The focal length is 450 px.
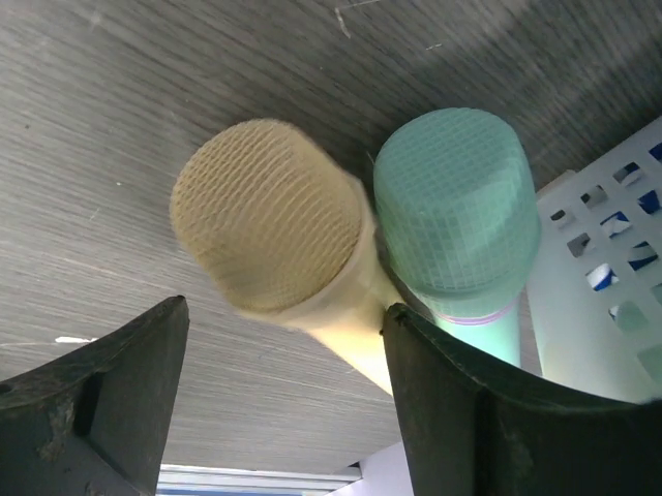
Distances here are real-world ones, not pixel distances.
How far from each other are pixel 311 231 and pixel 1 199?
0.320 feet

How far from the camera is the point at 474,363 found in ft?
0.302

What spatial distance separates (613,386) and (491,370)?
0.147 feet

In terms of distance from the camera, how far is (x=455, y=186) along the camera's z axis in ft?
0.357

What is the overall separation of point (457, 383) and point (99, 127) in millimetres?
107

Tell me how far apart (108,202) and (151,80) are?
4.5 cm

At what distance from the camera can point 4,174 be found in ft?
0.391

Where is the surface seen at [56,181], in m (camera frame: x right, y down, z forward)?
(-0.081, -0.020, 0.125)

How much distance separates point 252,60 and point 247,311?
0.063m

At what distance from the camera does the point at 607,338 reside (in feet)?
0.389

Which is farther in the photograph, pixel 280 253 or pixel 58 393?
pixel 280 253

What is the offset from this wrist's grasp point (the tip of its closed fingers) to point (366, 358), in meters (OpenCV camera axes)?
(0.028, 0.019, 0.013)

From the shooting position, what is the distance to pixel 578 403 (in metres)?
0.066

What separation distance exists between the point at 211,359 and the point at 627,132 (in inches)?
7.69

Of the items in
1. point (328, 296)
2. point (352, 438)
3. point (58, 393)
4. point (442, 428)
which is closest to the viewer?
point (58, 393)

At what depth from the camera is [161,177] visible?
132 millimetres

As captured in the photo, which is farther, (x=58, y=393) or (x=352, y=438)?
(x=352, y=438)

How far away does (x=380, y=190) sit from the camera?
120 millimetres

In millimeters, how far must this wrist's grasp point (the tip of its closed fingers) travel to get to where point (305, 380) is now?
125

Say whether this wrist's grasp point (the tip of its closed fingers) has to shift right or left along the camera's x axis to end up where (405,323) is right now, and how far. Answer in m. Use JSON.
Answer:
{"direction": "right", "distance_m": 0.036}

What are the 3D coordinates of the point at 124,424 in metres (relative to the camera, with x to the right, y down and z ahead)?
(-0.043, 0.037, 0.090)

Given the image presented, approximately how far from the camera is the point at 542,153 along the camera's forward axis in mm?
156

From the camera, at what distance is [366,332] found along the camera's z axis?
0.145m

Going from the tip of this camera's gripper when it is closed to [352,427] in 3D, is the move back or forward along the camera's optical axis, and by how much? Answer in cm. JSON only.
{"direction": "forward", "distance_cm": 18.9}

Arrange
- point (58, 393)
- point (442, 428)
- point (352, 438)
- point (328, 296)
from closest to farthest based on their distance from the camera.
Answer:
1. point (58, 393)
2. point (442, 428)
3. point (328, 296)
4. point (352, 438)

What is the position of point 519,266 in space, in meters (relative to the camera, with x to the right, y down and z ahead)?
(0.052, 0.005, 0.129)
